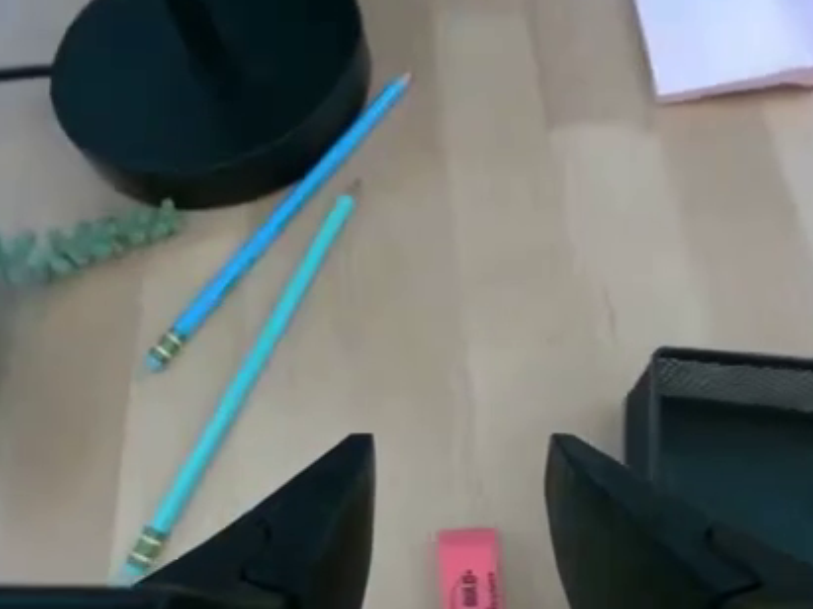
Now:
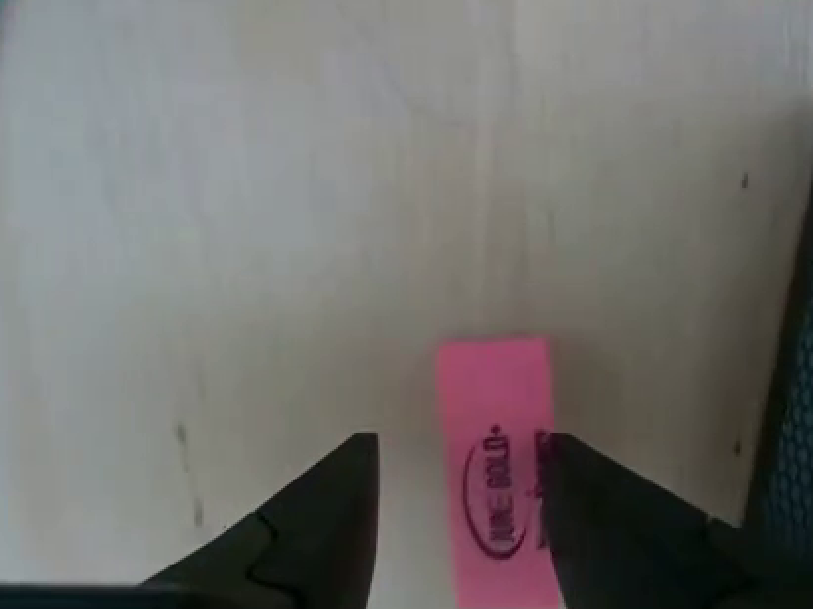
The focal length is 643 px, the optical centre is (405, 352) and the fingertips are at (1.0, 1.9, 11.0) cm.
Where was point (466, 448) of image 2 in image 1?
[453, 585]
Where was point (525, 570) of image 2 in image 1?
out of view
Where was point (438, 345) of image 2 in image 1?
[436, 533]
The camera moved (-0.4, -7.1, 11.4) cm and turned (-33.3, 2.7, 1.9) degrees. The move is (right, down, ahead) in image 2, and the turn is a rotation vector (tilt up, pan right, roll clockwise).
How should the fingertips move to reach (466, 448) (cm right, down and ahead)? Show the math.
In image 1: (453, 585)
Lens distortion: small
Corrected for the turn = (453, 585) rotated by (33.3, -2.7, -1.9) degrees = (422, 198)
Disparity in y = 198 − 448 = -250 px
Pixels from centre = 198 − 352 = -154 px
Depth = (focal length × move down − pixels from centre × move ahead) / disparity = (643 × (-7.1) − (-154) × 11.4) / (-250) = (-4565.3 − (-1755.6)) / (-250) = -2809.7 / (-250) = 11.2 cm
Right of the camera = (x − centre x) × depth / focal length = (466 − 405) × 11.2 / 643 = 1.1 cm
Down from the camera = (y − centre y) × depth / focal length = (448 − 352) × 11.2 / 643 = 1.7 cm
Offset = (right, down, depth) − fingertips = (1.1, 1.7, 11.2) − (1.0, 1.9, 11.0) = (0.1, -0.2, 0.2) cm
Between the fingers? yes
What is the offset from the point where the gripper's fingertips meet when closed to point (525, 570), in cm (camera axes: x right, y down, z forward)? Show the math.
In image 1: out of view, so can't triangulate
Estimated depth ≈ 11.5 cm
Right of the camera = (x − centre x) × depth / focal length = (525 − 405) × 11.5 / 643 = 2.1 cm
Down from the camera = (y − centre y) × depth / focal length = (570 − 352) × 11.5 / 643 = 3.9 cm
Offset = (right, down, depth) − fingertips = (2.1, 3.9, 11.5) − (1.0, 1.9, 11.0) = (1.1, 2.0, 0.5) cm
Between the fingers? no
